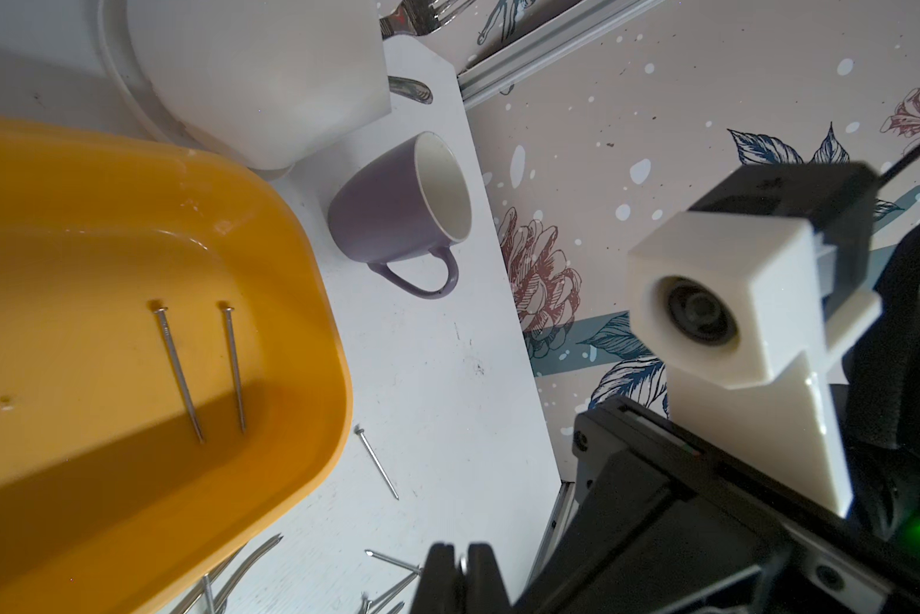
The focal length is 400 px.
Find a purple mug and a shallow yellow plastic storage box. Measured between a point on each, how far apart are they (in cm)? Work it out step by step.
Purple mug: at (398, 214), depth ~ 29.3 cm
Shallow yellow plastic storage box: at (78, 509), depth ~ 17.3 cm
Gap in the image plane ~ 19.7 cm
Depth gap = 29.3 - 17.3 = 12.0 cm
Straight-line distance = sqrt(gap in the image plane**2 + depth gap**2) = sqrt(19.7**2 + 12.0**2) = 23.1 cm
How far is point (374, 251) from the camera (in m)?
0.328
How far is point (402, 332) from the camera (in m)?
0.401
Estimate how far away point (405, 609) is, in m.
0.336
